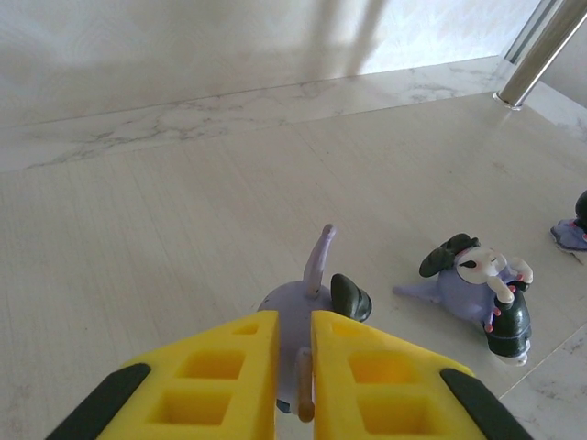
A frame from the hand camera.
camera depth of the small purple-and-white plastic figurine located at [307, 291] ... 10.6cm
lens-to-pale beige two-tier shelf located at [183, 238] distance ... 17.4cm
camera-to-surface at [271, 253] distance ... 17.9cm
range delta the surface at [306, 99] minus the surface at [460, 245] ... 23.3cm
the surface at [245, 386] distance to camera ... 5.8cm
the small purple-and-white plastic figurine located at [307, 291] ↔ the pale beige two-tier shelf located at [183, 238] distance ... 8.9cm
